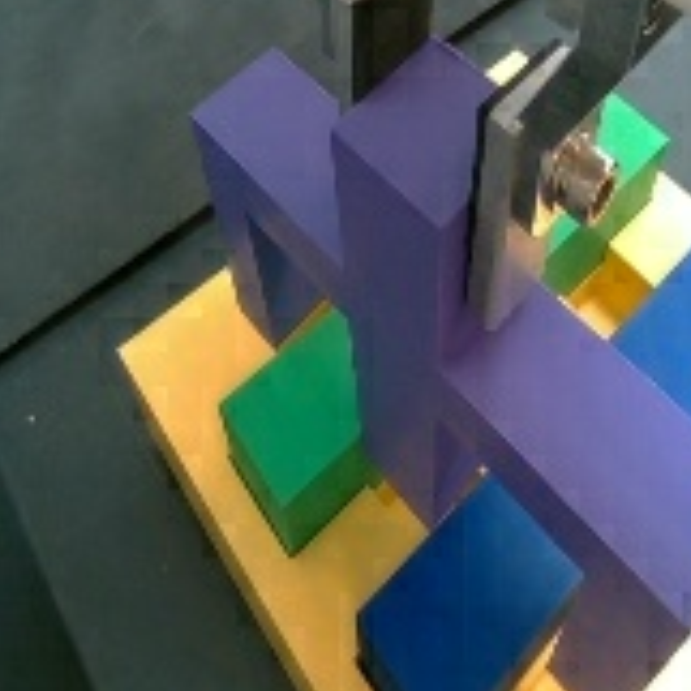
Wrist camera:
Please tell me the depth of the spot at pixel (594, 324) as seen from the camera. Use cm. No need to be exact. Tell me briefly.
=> 30 centimeters.
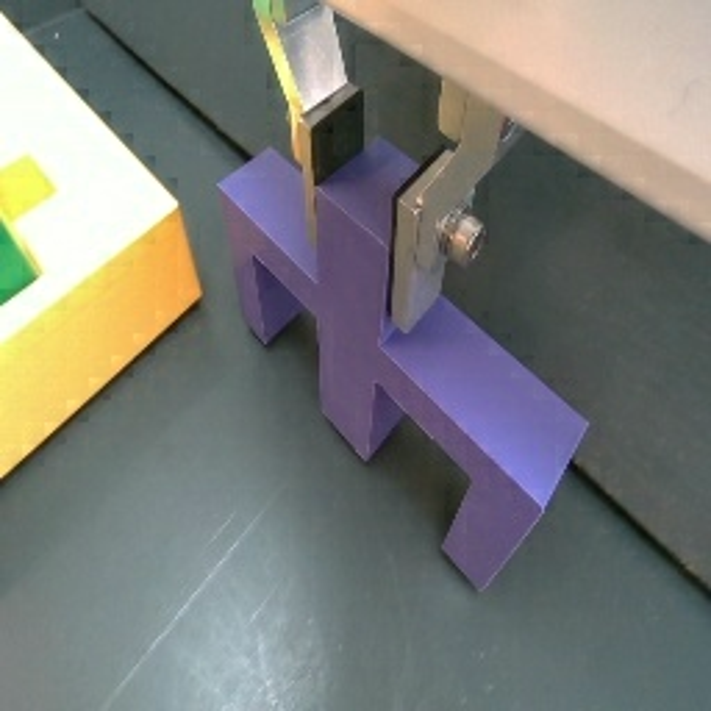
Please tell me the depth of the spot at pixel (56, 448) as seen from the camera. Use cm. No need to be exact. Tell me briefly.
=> 21 centimeters.
